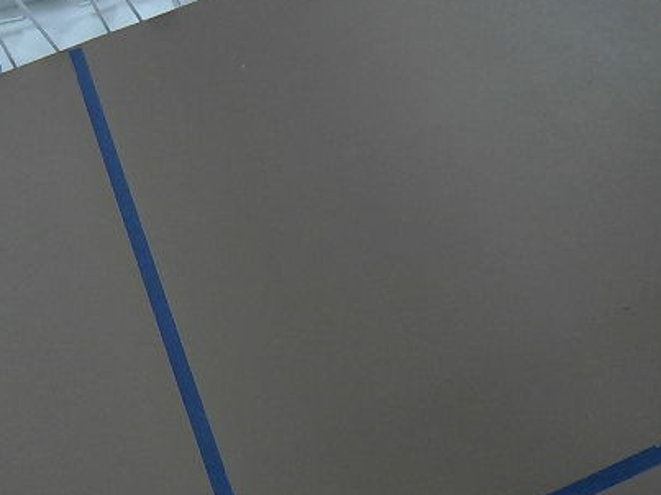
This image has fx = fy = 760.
<question>Distance of the spot at x=222, y=177 from the lens?
A. 87 centimetres
B. 50 centimetres
C. 152 centimetres</question>
<answer>B</answer>
<question>The spot at x=512, y=366 and the spot at x=317, y=31: distance?
A. 19 centimetres
B. 38 centimetres
C. 27 centimetres</question>
<answer>C</answer>
<question>Estimate the camera's range to the spot at x=419, y=18.
A. 116 centimetres
B. 54 centimetres</question>
<answer>B</answer>
<question>Compare the spot at x=122, y=4 with the spot at x=150, y=287: which one is closer to the camera?
A. the spot at x=150, y=287
B. the spot at x=122, y=4</question>
<answer>A</answer>
